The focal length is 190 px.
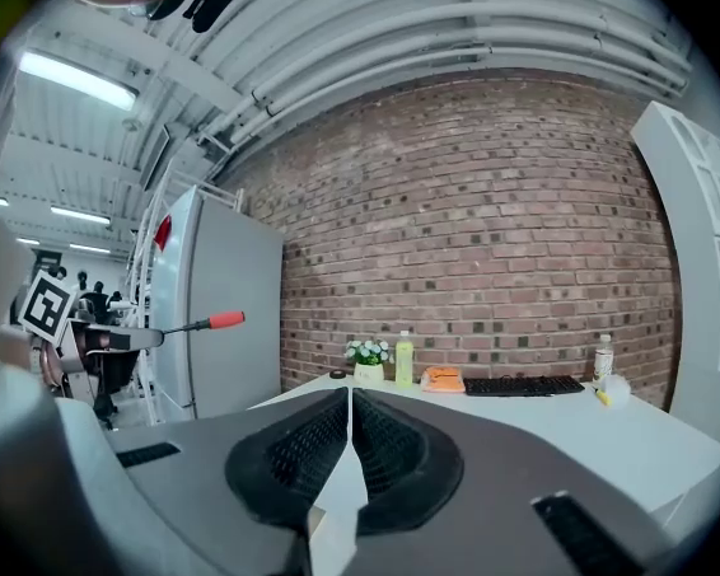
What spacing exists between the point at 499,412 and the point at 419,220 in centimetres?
77.5

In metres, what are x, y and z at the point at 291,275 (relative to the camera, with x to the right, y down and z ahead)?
(-0.395, -0.076, 1.082)

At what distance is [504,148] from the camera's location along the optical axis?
67.3cm

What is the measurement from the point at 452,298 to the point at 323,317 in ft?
2.006

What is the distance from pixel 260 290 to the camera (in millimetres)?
885

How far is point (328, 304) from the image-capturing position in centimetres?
95.8

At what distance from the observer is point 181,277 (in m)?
0.531

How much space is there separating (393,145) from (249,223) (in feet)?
2.770

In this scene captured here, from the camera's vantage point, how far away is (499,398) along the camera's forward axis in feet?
1.644

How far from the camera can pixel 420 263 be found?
0.797 meters

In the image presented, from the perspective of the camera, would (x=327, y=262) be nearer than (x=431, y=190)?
No

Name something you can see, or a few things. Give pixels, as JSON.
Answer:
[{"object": "screwdriver", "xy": [206, 322]}]

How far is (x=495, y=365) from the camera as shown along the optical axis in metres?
0.629

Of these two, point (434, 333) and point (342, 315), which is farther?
point (342, 315)

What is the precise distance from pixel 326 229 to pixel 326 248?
0.358 ft

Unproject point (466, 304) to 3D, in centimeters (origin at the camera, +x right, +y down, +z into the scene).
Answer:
(41.8, 6.2, 70.5)

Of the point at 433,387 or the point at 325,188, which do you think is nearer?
the point at 433,387

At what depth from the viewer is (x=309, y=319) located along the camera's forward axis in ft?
3.270
